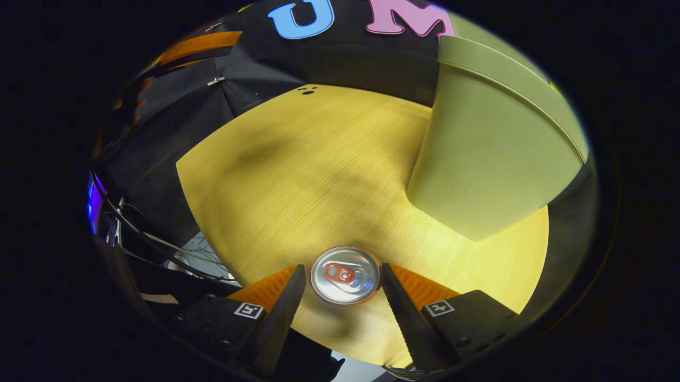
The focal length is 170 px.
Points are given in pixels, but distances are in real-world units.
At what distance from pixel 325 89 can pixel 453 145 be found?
69.6 centimetres

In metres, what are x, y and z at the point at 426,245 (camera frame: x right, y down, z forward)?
(0.119, 0.074, 0.207)

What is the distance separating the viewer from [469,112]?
0.088 metres

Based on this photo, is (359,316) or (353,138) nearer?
(359,316)

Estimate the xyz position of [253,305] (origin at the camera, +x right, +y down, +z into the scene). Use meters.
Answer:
(-0.048, 0.067, 0.067)

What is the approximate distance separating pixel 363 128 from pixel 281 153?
0.663 feet

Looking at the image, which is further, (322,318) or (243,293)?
(322,318)

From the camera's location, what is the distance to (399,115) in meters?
0.421

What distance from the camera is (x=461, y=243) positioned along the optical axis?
7.85 inches

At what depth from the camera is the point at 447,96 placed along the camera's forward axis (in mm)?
95

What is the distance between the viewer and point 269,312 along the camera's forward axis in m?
0.069

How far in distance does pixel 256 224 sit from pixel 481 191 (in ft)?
0.999

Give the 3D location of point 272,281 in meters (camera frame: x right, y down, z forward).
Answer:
(-0.052, 0.074, 0.111)

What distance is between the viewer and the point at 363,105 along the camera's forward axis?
18.41 inches

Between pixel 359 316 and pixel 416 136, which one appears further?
pixel 416 136

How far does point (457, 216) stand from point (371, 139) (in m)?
0.253

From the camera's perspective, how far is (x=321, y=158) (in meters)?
0.324

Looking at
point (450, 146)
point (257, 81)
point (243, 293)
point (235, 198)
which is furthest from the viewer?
point (257, 81)

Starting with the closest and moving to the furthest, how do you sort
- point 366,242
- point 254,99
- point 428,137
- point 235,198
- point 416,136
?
point 428,137, point 366,242, point 235,198, point 416,136, point 254,99

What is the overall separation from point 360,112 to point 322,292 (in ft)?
1.599

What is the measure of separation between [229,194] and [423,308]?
350 millimetres

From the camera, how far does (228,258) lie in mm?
210

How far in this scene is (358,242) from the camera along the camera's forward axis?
219 mm
